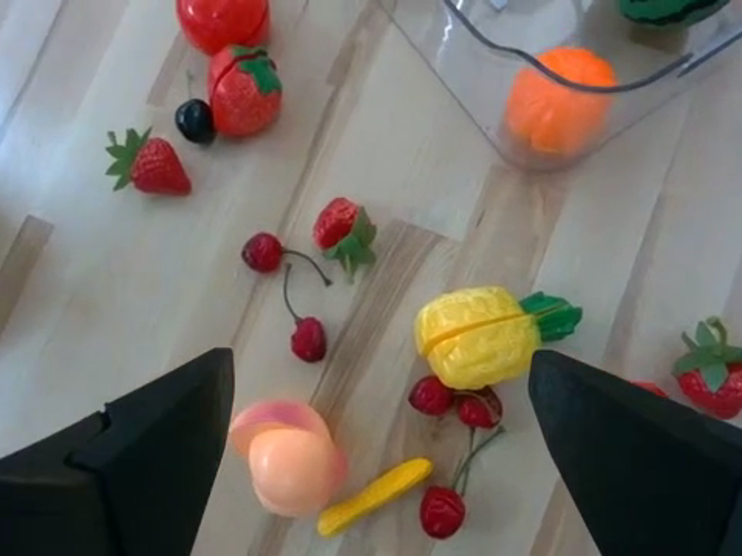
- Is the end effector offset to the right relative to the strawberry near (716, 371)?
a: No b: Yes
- a
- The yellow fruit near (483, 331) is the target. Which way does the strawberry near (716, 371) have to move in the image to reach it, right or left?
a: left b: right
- a
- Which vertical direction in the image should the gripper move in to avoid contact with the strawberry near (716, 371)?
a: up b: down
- a
